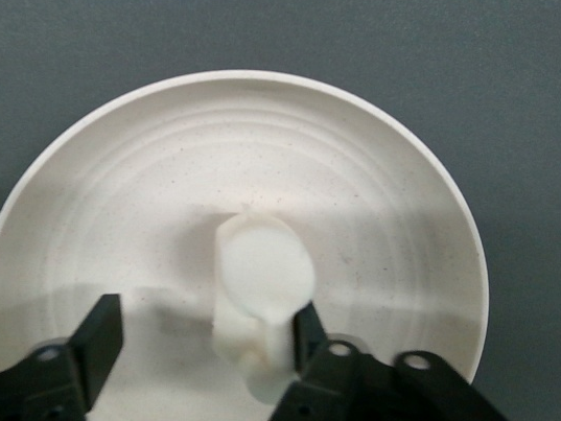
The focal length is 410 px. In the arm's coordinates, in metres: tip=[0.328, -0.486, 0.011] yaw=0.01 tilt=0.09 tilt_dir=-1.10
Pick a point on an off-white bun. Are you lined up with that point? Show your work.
Off-white bun: pixel (259, 281)
Where the gripper would land: (206, 327)
Error right in the picture: about 0.019 m
Error up in the picture: about 0.028 m
Picture right, in the arm's axes = (cos(yaw), sin(yaw)) = (cos(0.01), sin(0.01)) = (1.000, 0.010)
Picture up, in the arm's axes = (-sin(yaw), cos(yaw)) = (-0.010, 1.000)
Move = error right * picture right + error up * picture up = 0.019 * (1.000, 0.010) + 0.028 * (-0.010, 1.000) = (0.019, 0.028) m
New position = tip + move = (0.328, -0.486) + (0.019, 0.028) = (0.347, -0.458) m
Length of the move = sqrt(0.019^2 + 0.028^2) = 0.034 m
Lined up (within 0.02 m)? 0.034 >= 0.02, so no
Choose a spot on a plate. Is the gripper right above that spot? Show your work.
Plate: pixel (239, 129)
Where the gripper would land: (206, 327)
Error right in the picture: about 0.015 m
Error up in the picture: about 0.079 m
Picture right, in the arm's axes = (cos(yaw), sin(yaw)) = (cos(0.01), sin(0.01)) = (1.000, 0.010)
Picture up, in the arm's axes = (-sin(yaw), cos(yaw)) = (-0.010, 1.000)
Move = error right * picture right + error up * picture up = 0.015 * (1.000, 0.010) + 0.079 * (-0.010, 1.000) = (0.014, 0.079) m
New position = tip + move = (0.328, -0.486) + (0.014, 0.079) = (0.342, -0.407) m
Length of the move = sqrt(0.014^2 + 0.079^2) = 0.080 m
Lined up (within 0.02 m)? 0.080 >= 0.02, so no
